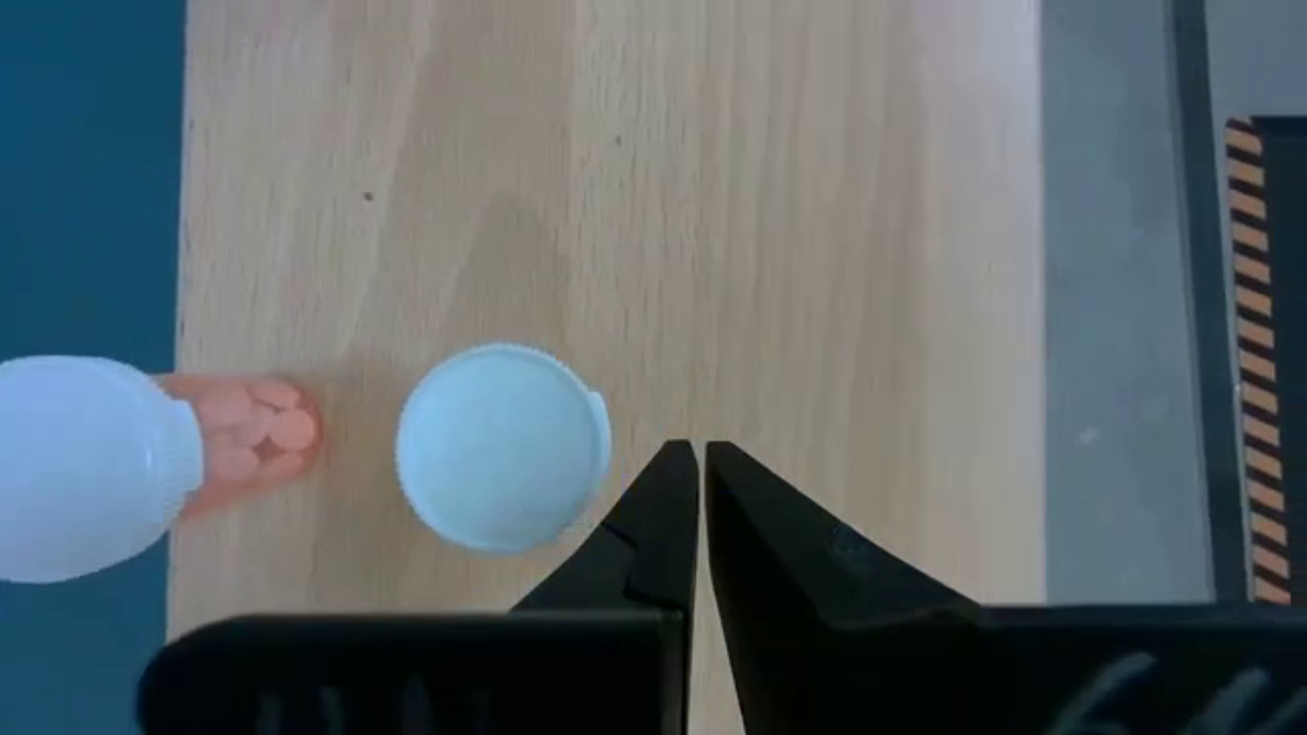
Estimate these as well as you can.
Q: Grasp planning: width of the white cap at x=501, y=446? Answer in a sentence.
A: I'd say 2.5 cm.
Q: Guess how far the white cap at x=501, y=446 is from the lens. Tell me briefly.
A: 8.0 cm, roughly.
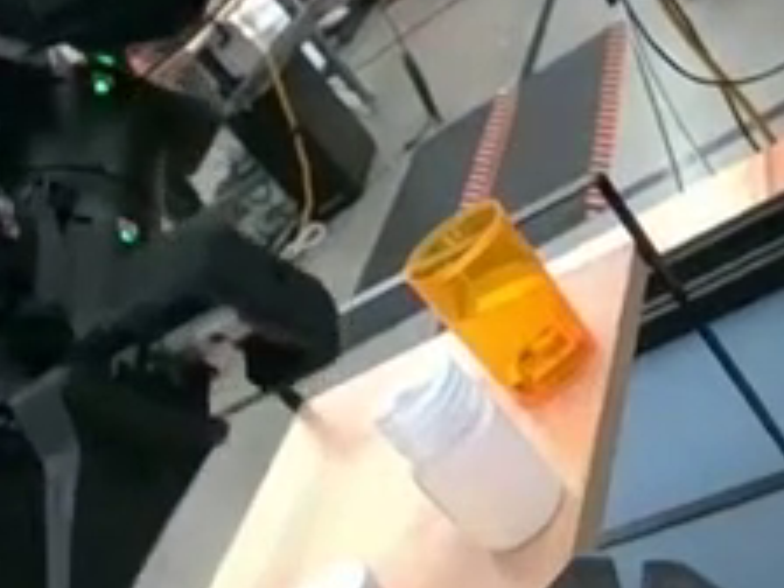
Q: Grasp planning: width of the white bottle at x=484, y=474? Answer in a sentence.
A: I'd say 3.3 cm.
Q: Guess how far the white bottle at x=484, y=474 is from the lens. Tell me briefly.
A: 34.5 cm, roughly.
